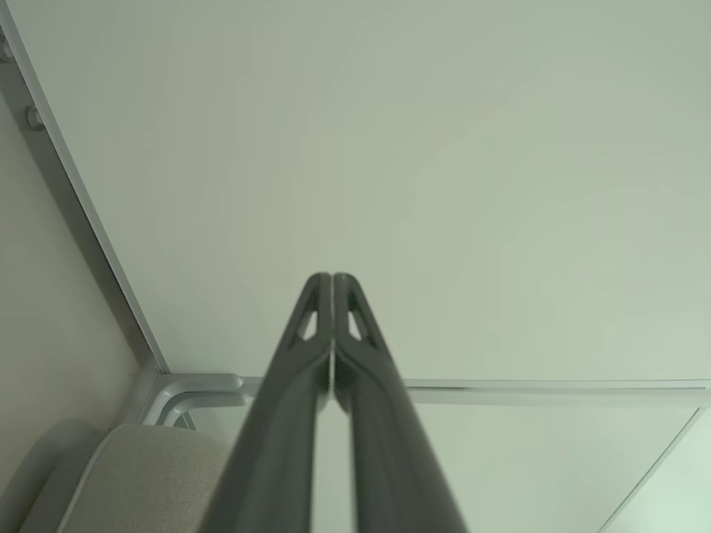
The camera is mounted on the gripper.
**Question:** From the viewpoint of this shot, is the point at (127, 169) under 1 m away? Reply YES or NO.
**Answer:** YES.

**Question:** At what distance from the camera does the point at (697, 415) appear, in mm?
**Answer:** 878

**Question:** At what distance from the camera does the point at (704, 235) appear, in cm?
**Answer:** 63.2

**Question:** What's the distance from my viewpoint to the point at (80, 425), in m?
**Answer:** 0.711

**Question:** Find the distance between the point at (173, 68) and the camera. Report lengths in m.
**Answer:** 0.510

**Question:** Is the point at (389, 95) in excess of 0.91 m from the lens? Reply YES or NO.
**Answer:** NO.

